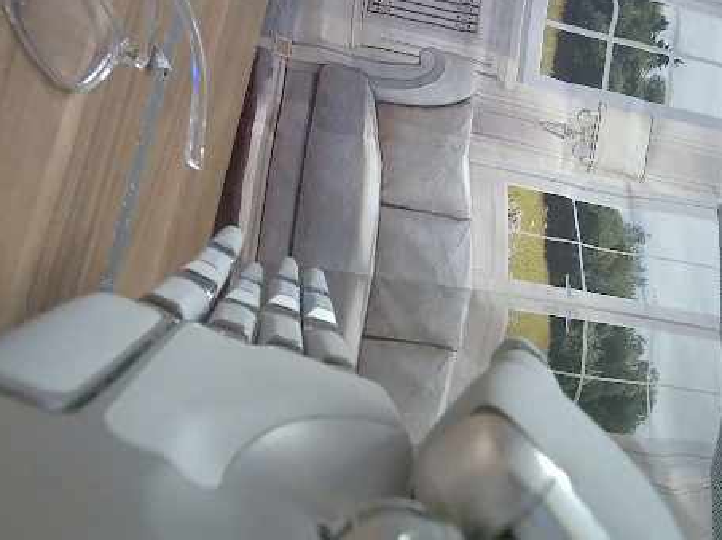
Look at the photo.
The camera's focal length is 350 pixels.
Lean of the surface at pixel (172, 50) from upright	90 deg
